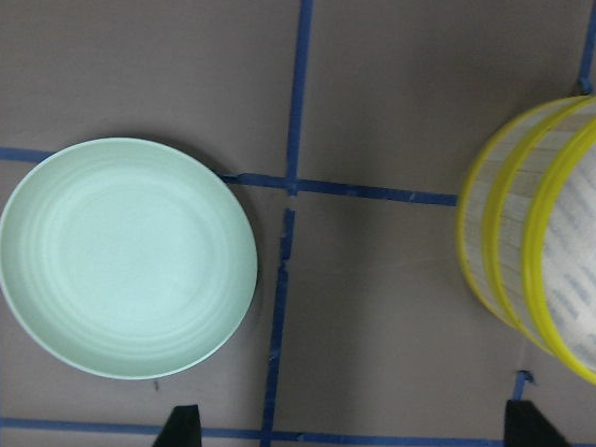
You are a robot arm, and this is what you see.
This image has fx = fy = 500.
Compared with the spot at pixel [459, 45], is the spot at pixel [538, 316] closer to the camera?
yes

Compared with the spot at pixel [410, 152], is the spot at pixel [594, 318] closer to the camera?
yes

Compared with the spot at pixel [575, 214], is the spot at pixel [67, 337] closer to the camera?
no

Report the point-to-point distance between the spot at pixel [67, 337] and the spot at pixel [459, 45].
approx. 411 millimeters

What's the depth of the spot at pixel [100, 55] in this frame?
approx. 400 millimeters

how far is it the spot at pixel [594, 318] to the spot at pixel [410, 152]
approx. 196 millimeters

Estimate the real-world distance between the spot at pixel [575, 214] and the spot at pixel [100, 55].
approx. 379 millimeters

